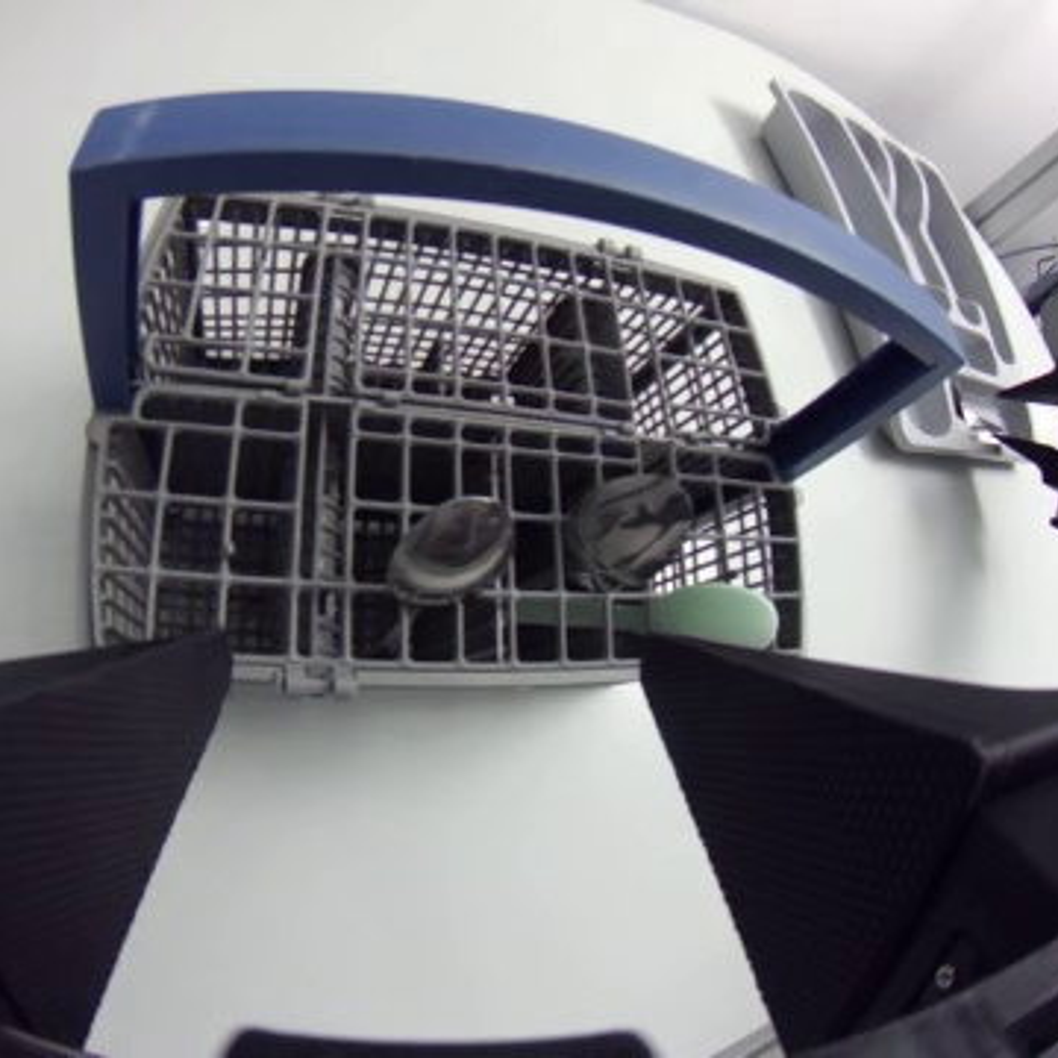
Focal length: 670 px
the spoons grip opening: 32 mm
